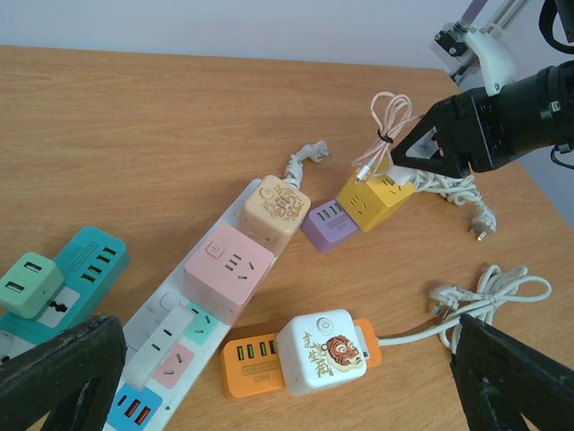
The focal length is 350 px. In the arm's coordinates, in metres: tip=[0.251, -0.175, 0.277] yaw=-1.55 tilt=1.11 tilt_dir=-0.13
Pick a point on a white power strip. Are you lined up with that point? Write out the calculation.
White power strip: pixel (174, 293)
Where the gripper would land if lowered straight down: (194, 424)
Offset right in the image ≈ -0.039 m
Offset up in the image ≈ 0.103 m
Image right, in the arm's axes = (cos(yaw), sin(yaw)) = (cos(-1.55), sin(-1.55)) = (0.021, -1.000)
Image up, in the arm's axes = (-sin(yaw), cos(yaw)) = (1.000, 0.021)
Move = offset right * image right + offset up * image up = -0.039 * (0.021, -1.000) + 0.103 * (1.000, 0.021) = (0.102, 0.041) m
Goal = tip + move = (0.251, -0.175) + (0.102, 0.041) = (0.353, -0.134) m
Distance to move = sqrt(0.102^2 + 0.041^2) = 0.110 m
Lined up (within 0.02 m)? 0.110 >= 0.02, so no
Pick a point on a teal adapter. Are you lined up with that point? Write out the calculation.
Teal adapter: pixel (76, 269)
Where the gripper would land if lowered straight down: (194, 424)
Offset right in the image ≈ -0.129 m
Offset up in the image ≈ 0.113 m
Image right, in the arm's axes = (cos(yaw), sin(yaw)) = (cos(-1.55), sin(-1.55)) = (0.021, -1.000)
Image up, in the arm's axes = (-sin(yaw), cos(yaw)) = (1.000, 0.021)
Move = offset right * image right + offset up * image up = -0.129 * (0.021, -1.000) + 0.113 * (1.000, 0.021) = (0.110, 0.131) m
Goal = tip + move = (0.251, -0.175) + (0.110, 0.131) = (0.361, -0.044) m
Distance to move = sqrt(0.110^2 + 0.131^2) = 0.171 m
Lined up (within 0.02 m)? 0.171 >= 0.02, so no
